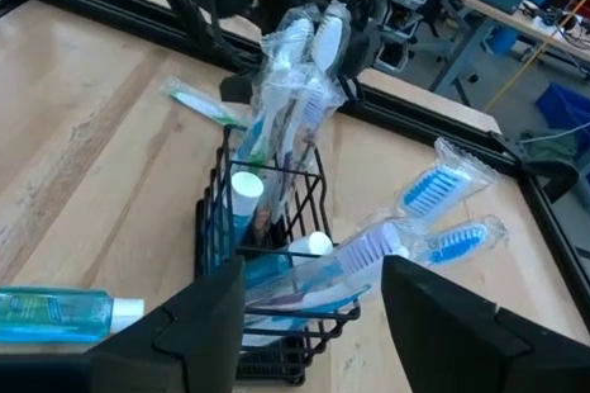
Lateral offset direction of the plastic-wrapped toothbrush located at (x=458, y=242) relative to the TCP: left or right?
right
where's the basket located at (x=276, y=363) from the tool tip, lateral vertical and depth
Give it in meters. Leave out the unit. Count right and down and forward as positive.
[-0.009, 0.148, 0.128]
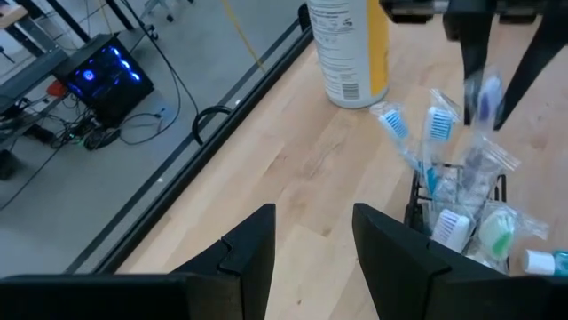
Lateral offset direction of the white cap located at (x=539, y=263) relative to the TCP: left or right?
right
